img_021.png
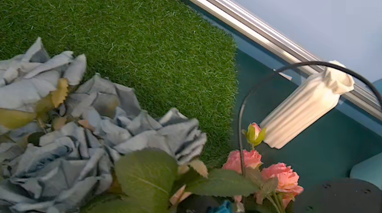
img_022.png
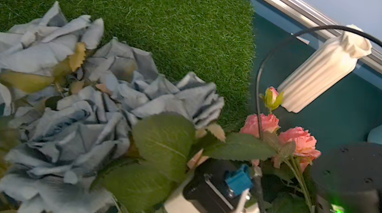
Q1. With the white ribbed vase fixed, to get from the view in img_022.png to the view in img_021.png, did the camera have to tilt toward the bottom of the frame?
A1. no

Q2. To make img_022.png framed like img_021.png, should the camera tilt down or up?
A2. up

